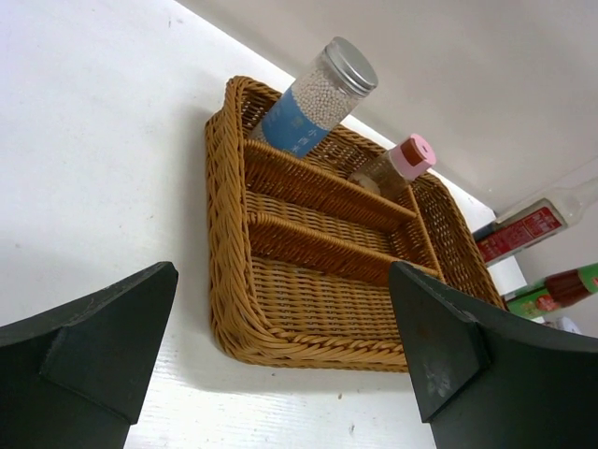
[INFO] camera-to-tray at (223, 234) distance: 0.288 m
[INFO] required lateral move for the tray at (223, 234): left
